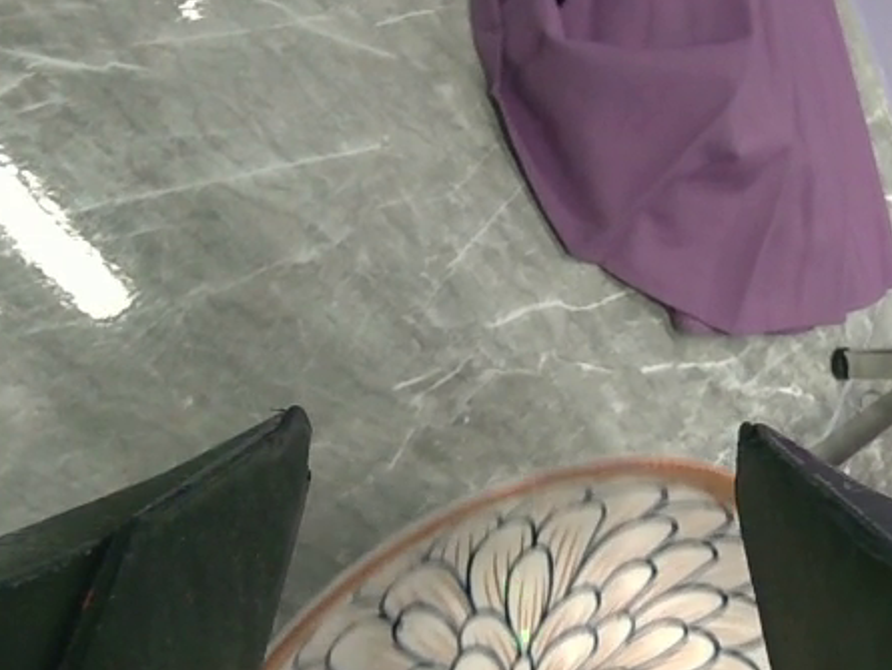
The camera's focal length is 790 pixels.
Input: Checking: how far is the flower-patterned plate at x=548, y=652 from my camera right now? I need it in centimetres.
Output: 24.6 cm.
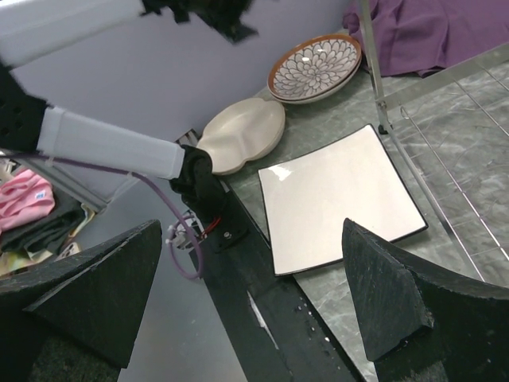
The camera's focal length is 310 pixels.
Input: Checking: how far is the cream square plate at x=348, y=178 from my camera right now? I need it in centimetres.
Output: 49.2 cm.
